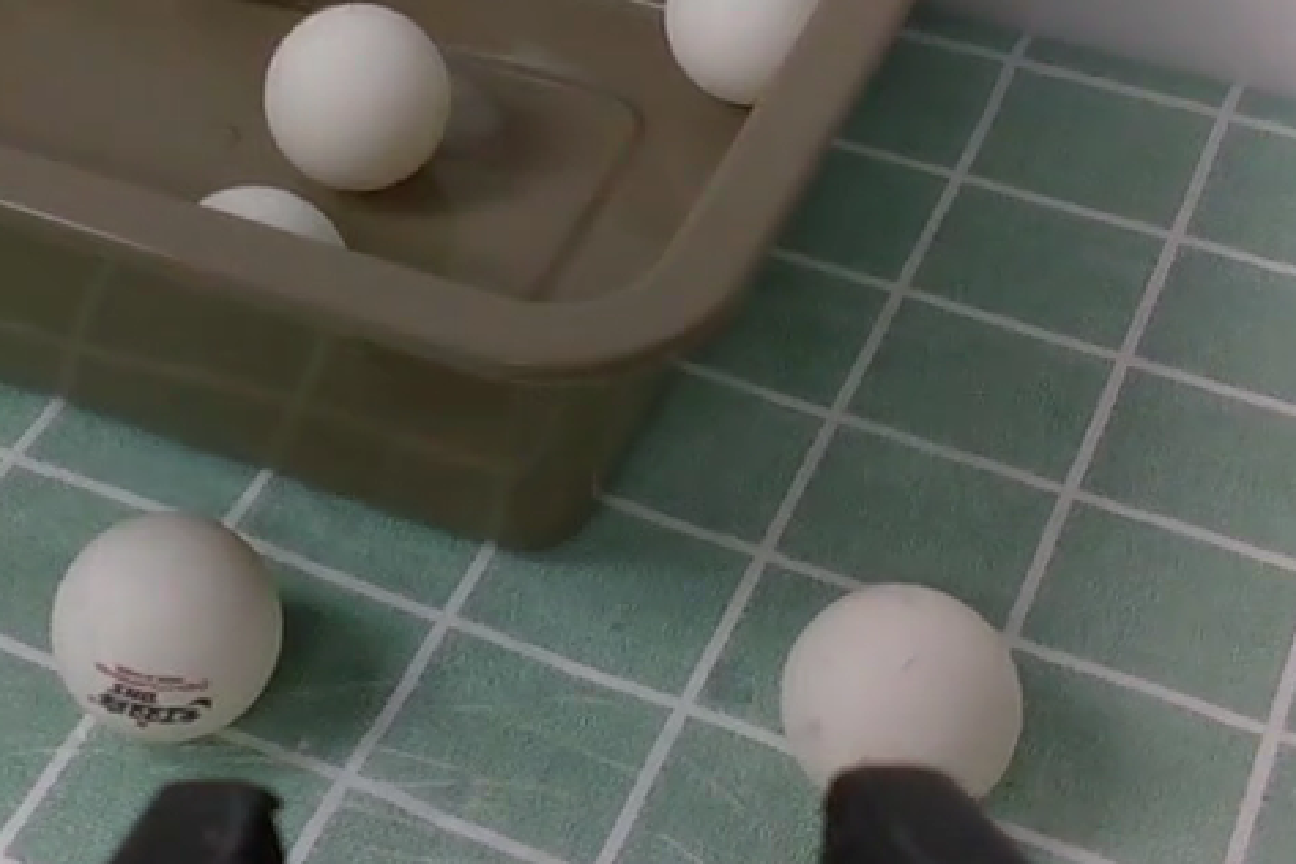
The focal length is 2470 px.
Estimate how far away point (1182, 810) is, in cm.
43.2
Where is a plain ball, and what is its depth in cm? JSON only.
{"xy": [900, 665], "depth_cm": 40.9}
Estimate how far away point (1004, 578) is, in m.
0.469
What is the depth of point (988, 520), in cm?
47.9
